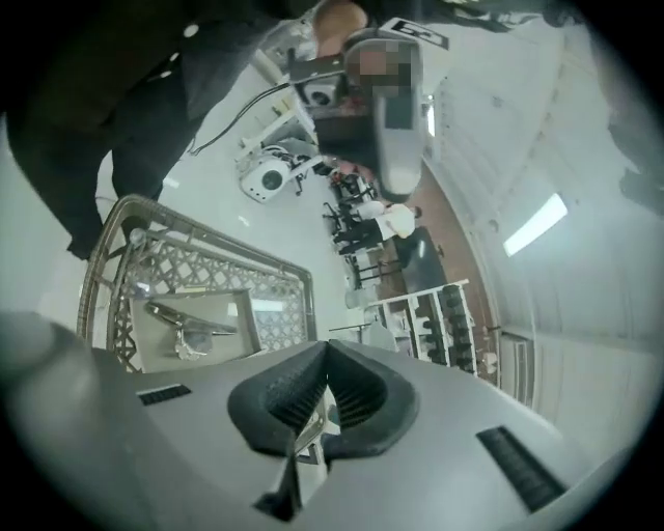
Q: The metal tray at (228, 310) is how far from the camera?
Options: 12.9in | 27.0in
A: 12.9in
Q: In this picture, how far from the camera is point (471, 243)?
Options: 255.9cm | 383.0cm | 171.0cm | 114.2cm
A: 255.9cm
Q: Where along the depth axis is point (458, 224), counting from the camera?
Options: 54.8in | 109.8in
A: 109.8in
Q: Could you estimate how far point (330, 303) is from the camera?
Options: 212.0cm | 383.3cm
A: 212.0cm
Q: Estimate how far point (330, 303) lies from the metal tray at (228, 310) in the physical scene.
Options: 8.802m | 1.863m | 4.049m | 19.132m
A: 1.863m
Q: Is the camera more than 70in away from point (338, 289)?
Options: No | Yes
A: Yes
